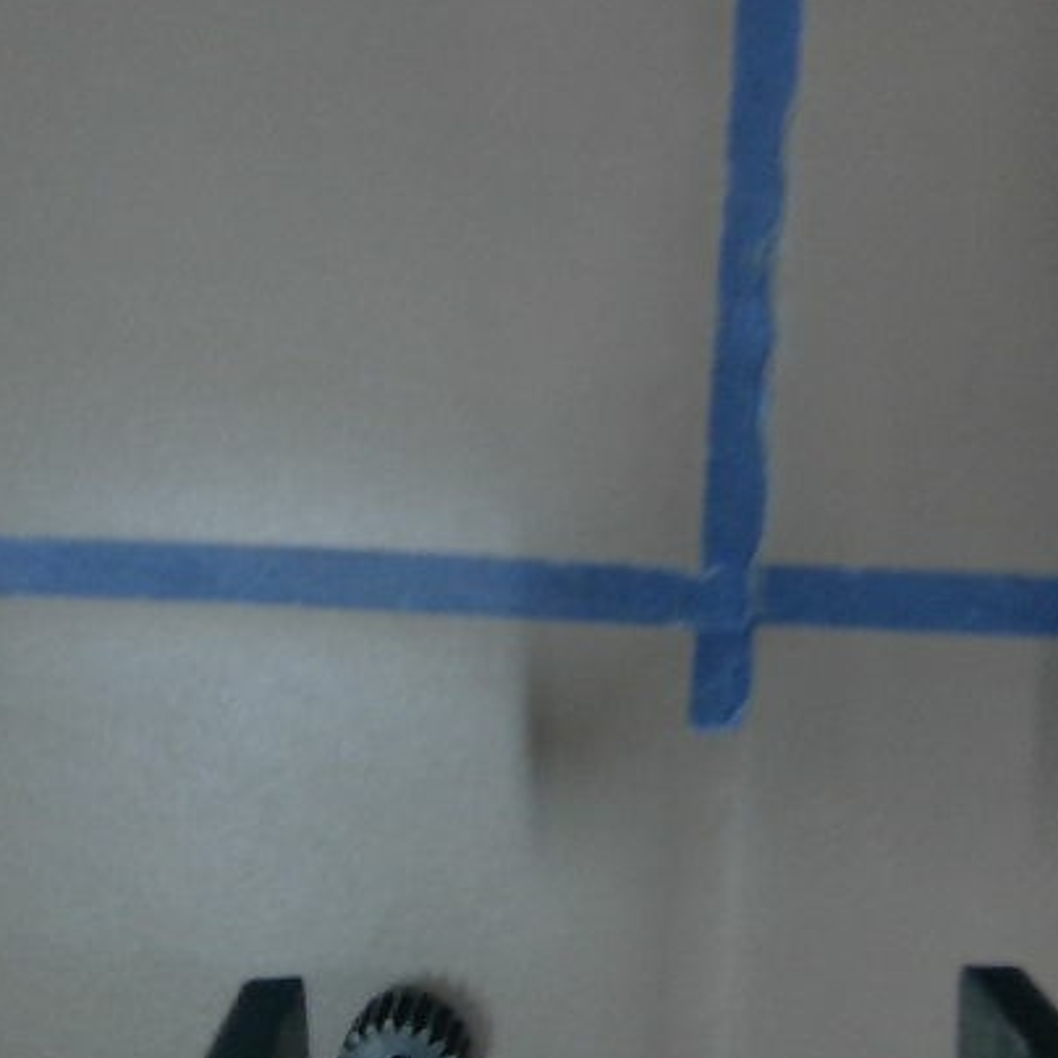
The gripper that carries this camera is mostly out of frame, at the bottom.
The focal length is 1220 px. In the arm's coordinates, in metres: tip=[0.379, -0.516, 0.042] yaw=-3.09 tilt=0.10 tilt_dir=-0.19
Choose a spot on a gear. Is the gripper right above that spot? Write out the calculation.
Gear: pixel (407, 1046)
Spot straight below the gripper: (633, 891)
Gap right in the picture: about -0.037 m
Gap up in the picture: about -0.024 m
Picture right, in the arm's axes = (cos(yaw), sin(yaw)) = (cos(-3.09), sin(-3.09)) = (-0.999, -0.052)
Picture up, in the arm's axes = (-sin(yaw), cos(yaw)) = (0.052, -0.999)
Move = gap right * picture right + gap up * picture up = -0.037 * (-0.999, -0.052) + (-0.024) * (0.052, -0.999) = (0.036, 0.026) m
Target = tip + move = (0.379, -0.516) + (0.036, 0.026) = (0.415, -0.490) m
Distance to move = sqrt(0.036^2 + 0.026^2) = 0.044 m
Lined up (within 0.02 m)? 0.044 >= 0.02, so no
